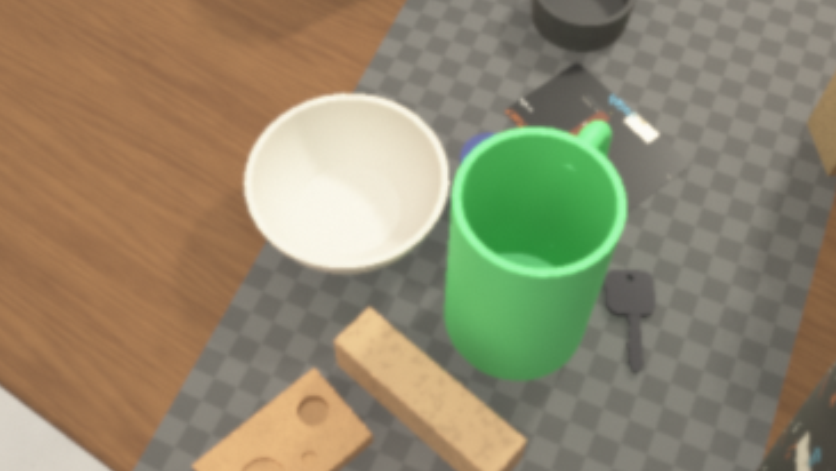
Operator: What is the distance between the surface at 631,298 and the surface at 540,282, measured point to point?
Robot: 5 inches
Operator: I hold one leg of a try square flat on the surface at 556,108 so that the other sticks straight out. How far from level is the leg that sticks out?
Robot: 90 deg
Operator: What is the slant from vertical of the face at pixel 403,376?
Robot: 90 deg
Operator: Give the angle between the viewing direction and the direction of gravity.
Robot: 28 deg
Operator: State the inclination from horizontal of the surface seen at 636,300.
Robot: 1 deg
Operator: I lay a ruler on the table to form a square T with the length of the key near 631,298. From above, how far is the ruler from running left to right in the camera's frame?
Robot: 1 deg
